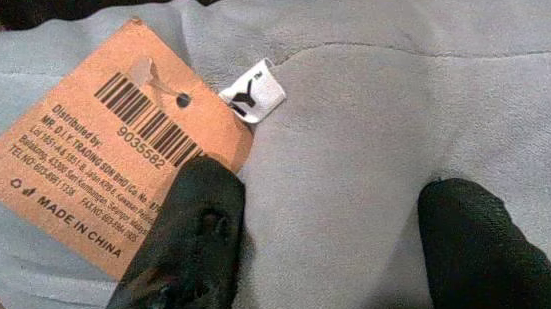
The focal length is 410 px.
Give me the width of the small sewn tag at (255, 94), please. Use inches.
0.5 inches
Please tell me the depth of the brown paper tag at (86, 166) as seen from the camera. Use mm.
88 millimetres
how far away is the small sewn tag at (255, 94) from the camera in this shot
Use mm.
97 millimetres
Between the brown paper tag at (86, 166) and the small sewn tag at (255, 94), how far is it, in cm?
4.1 centimetres
